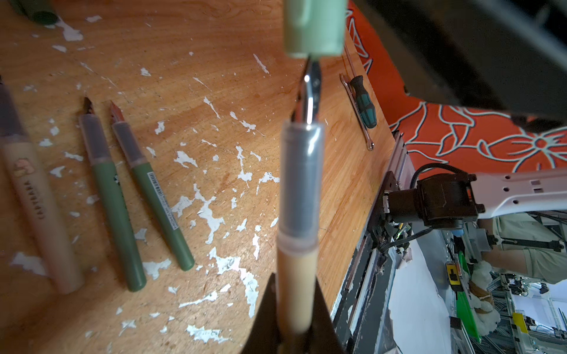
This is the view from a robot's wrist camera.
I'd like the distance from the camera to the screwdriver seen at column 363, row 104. Roughly 0.425 meters
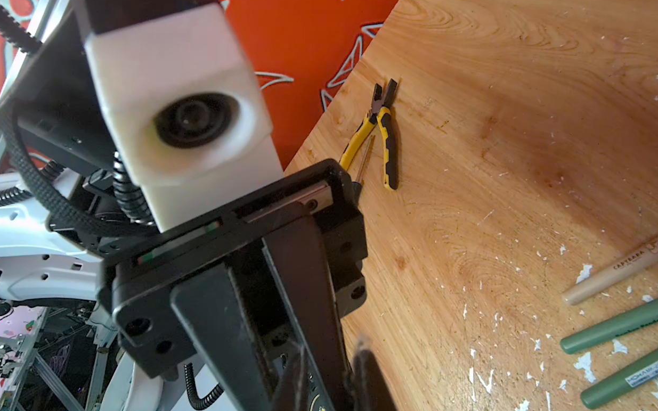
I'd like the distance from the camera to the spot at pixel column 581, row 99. Roughly 0.310 meters
